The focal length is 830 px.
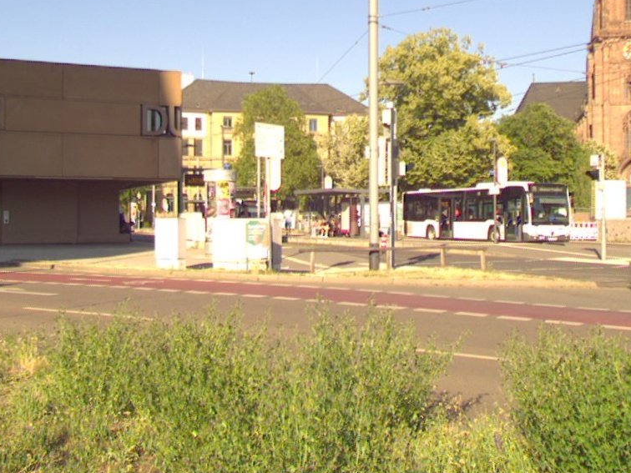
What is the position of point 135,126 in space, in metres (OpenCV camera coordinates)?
(-7.76, -4.64, 35.67)

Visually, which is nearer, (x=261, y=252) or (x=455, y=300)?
(x=455, y=300)

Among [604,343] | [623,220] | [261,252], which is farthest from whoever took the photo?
[623,220]

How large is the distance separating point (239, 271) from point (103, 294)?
17.5ft

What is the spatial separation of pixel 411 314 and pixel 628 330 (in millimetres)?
3067

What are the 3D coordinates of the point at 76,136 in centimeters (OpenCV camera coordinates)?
(-1003, -411, 3471)

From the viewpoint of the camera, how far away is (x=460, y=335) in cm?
1048

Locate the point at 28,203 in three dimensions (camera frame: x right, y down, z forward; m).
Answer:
(-12.90, -1.46, 37.37)

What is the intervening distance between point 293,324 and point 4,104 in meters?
25.9

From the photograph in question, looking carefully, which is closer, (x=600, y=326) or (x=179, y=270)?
(x=600, y=326)

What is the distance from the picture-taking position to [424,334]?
1059 cm

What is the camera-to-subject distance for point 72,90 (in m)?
34.6

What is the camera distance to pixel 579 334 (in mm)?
10572

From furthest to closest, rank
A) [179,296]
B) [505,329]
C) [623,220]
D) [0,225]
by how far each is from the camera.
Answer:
[623,220], [0,225], [179,296], [505,329]

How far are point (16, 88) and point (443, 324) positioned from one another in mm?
27224

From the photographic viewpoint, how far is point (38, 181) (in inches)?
1346

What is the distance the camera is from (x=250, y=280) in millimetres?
18221

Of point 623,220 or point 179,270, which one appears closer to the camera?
point 179,270

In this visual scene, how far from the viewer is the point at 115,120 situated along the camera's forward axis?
116ft

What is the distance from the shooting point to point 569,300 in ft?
48.2

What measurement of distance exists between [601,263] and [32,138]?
2250cm

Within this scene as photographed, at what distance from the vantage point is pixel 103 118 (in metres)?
35.1

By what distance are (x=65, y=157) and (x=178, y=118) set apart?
204 inches
